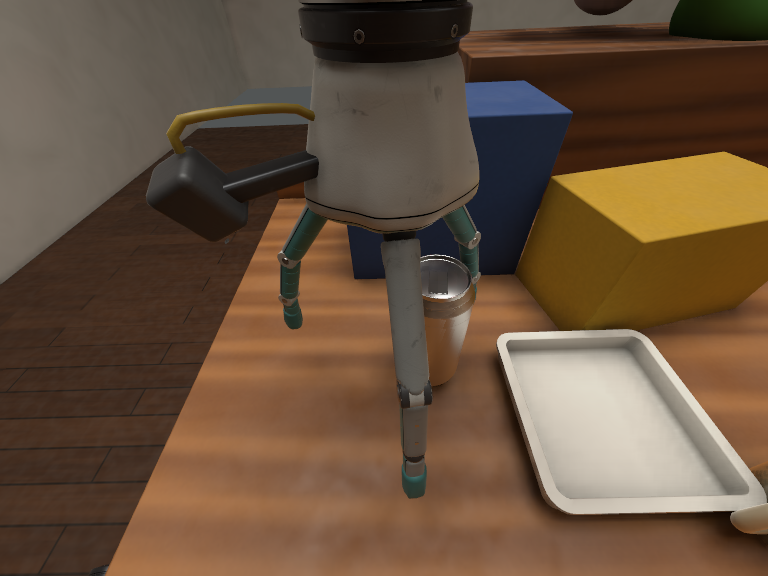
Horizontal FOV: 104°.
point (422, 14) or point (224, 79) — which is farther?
point (224, 79)

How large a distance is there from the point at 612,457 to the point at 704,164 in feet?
1.052

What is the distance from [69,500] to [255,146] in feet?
10.851

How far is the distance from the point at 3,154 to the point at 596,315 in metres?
3.172

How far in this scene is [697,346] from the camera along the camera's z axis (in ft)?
1.072

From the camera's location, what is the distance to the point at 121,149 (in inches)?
108.59

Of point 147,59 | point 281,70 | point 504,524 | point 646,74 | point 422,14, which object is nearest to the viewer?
point 422,14

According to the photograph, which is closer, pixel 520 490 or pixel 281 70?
pixel 520 490

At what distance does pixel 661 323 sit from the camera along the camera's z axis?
0.344m

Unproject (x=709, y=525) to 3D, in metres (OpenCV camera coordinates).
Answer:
(0.238, 0.173, 0.221)

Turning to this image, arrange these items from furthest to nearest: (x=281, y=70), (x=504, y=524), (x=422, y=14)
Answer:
(x=281, y=70)
(x=504, y=524)
(x=422, y=14)

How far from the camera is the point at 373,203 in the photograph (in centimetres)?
11.3

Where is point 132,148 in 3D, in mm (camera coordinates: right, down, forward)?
(-2389, -1325, 2879)

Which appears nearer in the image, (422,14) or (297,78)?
(422,14)

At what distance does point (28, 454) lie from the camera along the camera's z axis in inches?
45.73

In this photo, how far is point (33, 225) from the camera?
205.1 cm

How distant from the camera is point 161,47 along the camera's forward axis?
3.303 meters

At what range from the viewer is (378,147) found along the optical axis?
10.5 centimetres

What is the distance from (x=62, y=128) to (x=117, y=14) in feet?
4.592

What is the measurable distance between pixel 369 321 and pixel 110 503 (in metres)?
1.338

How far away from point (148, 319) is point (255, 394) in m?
1.743

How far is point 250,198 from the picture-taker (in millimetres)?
107

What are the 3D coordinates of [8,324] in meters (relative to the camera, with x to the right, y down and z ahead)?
(-2.024, 0.197, 1.634)
